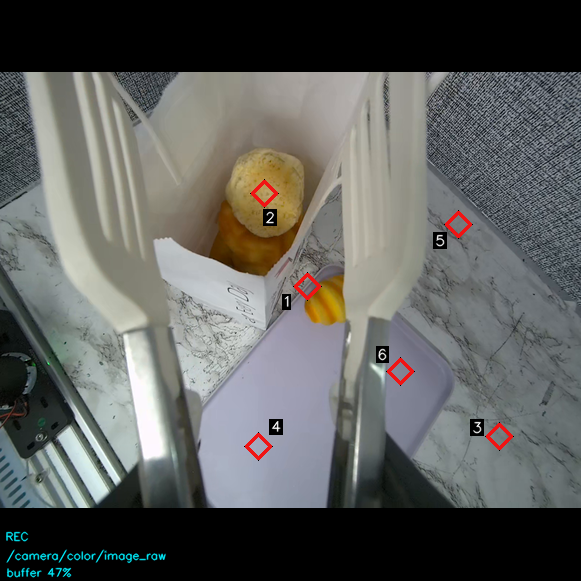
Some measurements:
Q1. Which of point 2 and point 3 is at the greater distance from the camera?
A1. Point 3.

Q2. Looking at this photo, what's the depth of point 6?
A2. 39.9 cm.

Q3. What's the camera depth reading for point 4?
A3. 35.7 cm.

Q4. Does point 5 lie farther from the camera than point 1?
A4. Yep.

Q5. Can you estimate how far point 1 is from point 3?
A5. 36.4 cm.

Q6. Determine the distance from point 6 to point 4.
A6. 24.1 cm.

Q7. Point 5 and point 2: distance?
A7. 41.2 cm.

